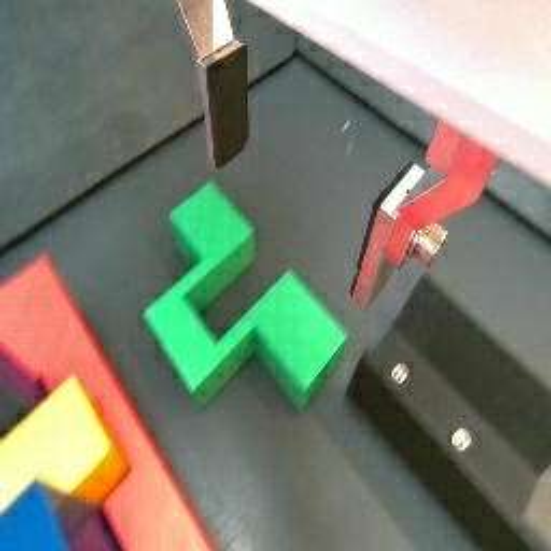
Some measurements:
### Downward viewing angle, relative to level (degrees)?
54°

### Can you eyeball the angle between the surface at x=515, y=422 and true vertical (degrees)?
38°

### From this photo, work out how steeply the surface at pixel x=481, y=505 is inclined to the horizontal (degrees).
89°

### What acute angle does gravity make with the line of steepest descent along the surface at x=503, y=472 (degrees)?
89°

